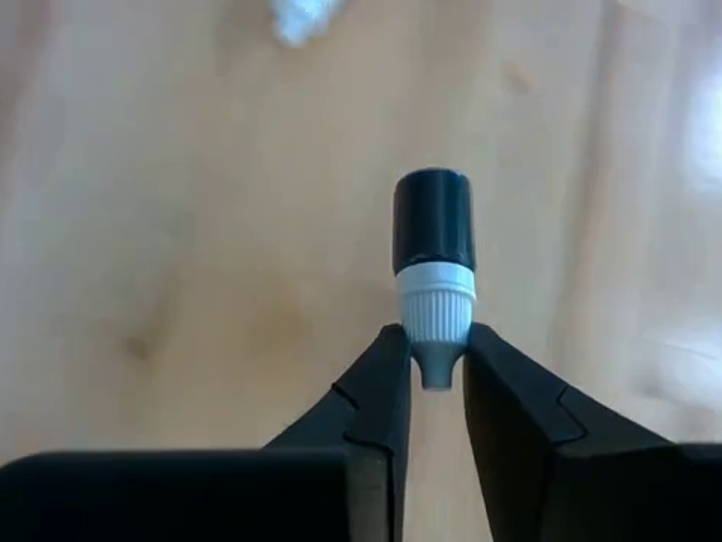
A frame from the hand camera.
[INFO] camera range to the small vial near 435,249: 10.2 centimetres
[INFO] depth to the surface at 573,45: 18.6 centimetres
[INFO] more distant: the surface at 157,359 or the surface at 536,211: The surface at 536,211
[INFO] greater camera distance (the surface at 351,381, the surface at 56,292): The surface at 56,292
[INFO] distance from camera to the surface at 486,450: 8.4 centimetres
